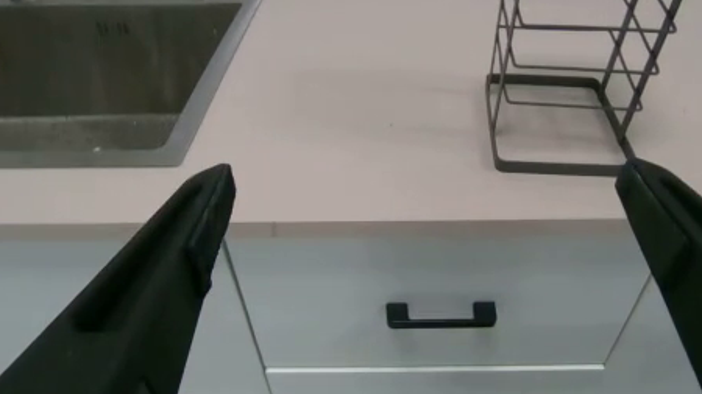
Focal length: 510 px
Can you see whether the spot at pixel [626, 139] or the spot at pixel [301, 369] is farther from the camera? Use a full sentence.
=> In this photo, of the spot at pixel [626, 139] and the spot at pixel [301, 369], the more distant one is the spot at pixel [301, 369].
Is it more than 40 centimetres from the camera to the spot at pixel [287, 382]? Reply YES or NO.
=> YES.
What distance separates the spot at pixel [701, 249] from the camera? Use a full sentence.
=> The distance from the camera to the spot at pixel [701, 249] is 9.1 centimetres.
The spot at pixel [420, 39] closer than 100 centimetres to the lens? Reply YES or NO.
=> YES.
How far into the scene is the spot at pixel [287, 24], counting from the camera? Use a full sentence.
=> The z-distance from the camera to the spot at pixel [287, 24] is 66.6 centimetres.
Report the point-to-point distance between the spot at pixel [420, 39] and the spot at pixel [701, 249]. Use a full sentence.
=> The distance separating the spot at pixel [420, 39] and the spot at pixel [701, 249] is roughly 56.5 centimetres.
Say the depth of the spot at pixel [590, 41]. Use a full sentence.
=> Measured from the camera, the spot at pixel [590, 41] is 60.0 centimetres away.
